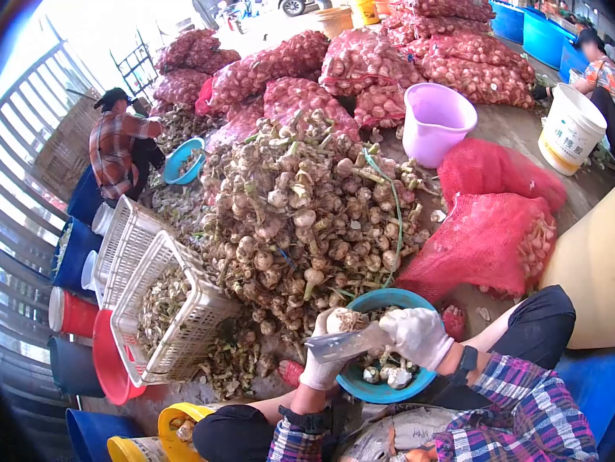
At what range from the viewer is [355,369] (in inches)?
22.40

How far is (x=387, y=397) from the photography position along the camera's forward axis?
0.453 meters

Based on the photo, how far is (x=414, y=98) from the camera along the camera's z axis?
0.719 metres

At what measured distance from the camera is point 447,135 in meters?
0.626

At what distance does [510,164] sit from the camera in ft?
1.720

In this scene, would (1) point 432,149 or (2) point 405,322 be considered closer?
(2) point 405,322

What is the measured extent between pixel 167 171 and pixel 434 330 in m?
1.644

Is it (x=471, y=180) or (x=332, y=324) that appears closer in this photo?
(x=332, y=324)

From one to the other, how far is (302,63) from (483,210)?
114.2 cm

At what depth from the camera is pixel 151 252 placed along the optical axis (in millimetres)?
765

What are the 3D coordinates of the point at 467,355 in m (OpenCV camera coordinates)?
(0.231, 0.185, 0.251)

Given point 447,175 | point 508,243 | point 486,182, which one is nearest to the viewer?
point 508,243

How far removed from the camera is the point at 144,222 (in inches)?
33.76

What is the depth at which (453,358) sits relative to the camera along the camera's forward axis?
25.8 centimetres

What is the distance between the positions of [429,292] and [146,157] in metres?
1.646

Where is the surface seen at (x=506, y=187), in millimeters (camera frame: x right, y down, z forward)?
(628, -140, 538)

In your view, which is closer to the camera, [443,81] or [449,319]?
[449,319]

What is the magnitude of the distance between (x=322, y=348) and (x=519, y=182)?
77.2cm

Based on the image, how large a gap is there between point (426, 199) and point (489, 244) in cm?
34.0

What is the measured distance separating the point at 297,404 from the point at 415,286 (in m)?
0.481

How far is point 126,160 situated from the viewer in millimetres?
1027

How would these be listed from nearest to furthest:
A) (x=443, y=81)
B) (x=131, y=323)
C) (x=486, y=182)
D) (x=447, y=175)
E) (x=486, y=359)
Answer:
(x=486, y=359)
(x=486, y=182)
(x=447, y=175)
(x=131, y=323)
(x=443, y=81)

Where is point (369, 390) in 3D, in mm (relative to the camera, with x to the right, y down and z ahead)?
(154, 413, 491)
